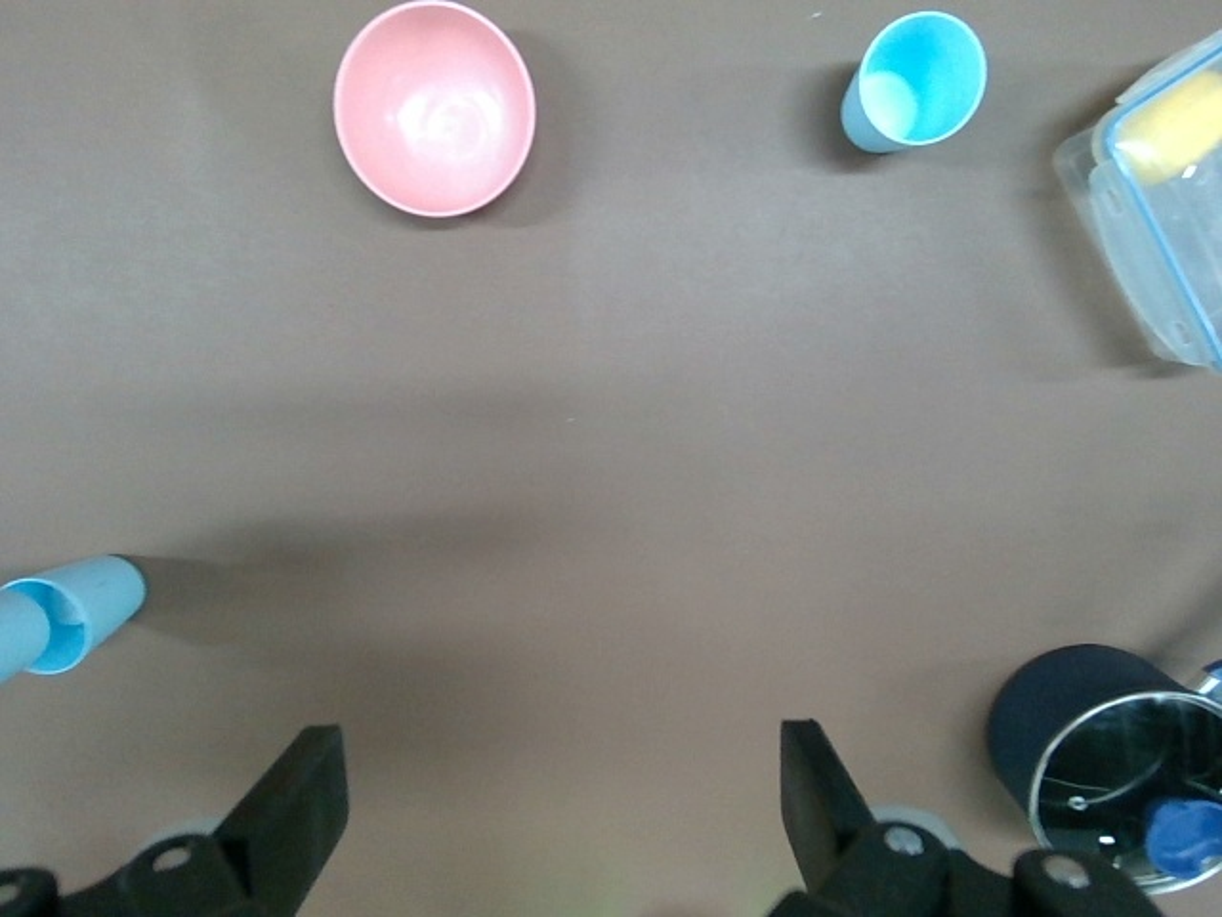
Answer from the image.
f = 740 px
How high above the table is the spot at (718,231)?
0.0 centimeters
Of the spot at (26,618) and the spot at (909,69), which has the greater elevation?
the spot at (26,618)
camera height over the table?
57.1 centimeters
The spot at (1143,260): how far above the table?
6.2 centimeters
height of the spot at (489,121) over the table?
1.5 centimeters
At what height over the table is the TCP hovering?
42.4 centimeters
